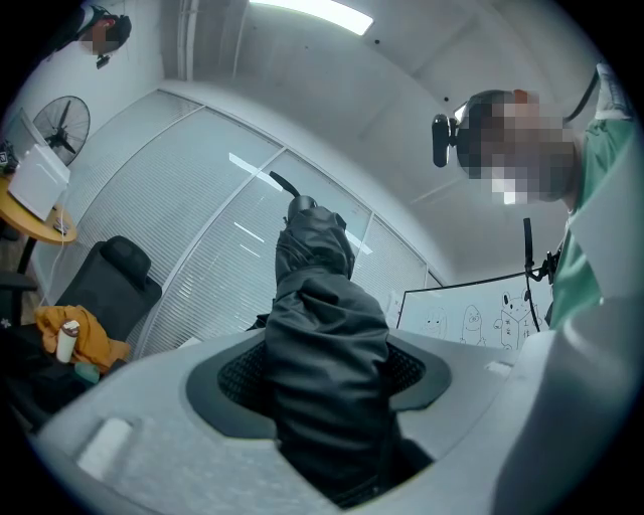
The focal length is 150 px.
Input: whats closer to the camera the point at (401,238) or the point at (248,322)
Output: point at (248,322)
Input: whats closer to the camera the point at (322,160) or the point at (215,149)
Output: point at (215,149)
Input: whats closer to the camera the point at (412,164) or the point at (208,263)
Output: point at (208,263)
